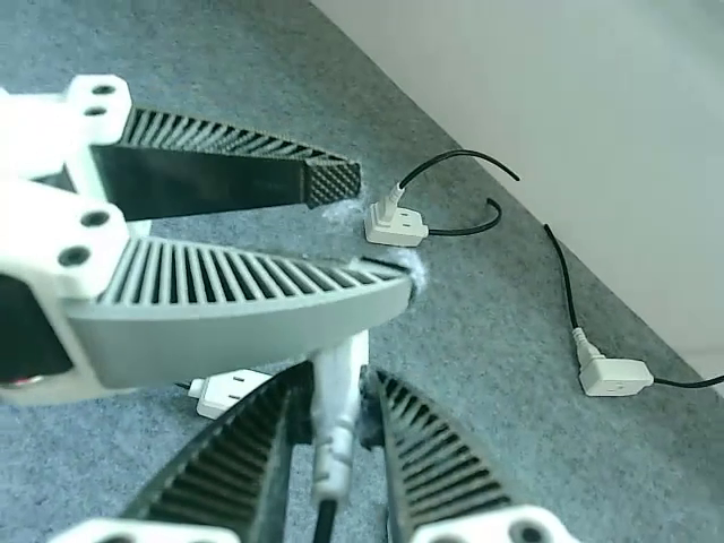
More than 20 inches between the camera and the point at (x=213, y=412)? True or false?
false
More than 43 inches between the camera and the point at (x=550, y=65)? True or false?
false
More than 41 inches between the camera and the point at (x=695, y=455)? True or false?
false
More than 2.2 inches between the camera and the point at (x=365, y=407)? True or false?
true
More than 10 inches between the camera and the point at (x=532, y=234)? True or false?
true
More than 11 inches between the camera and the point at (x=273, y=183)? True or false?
false
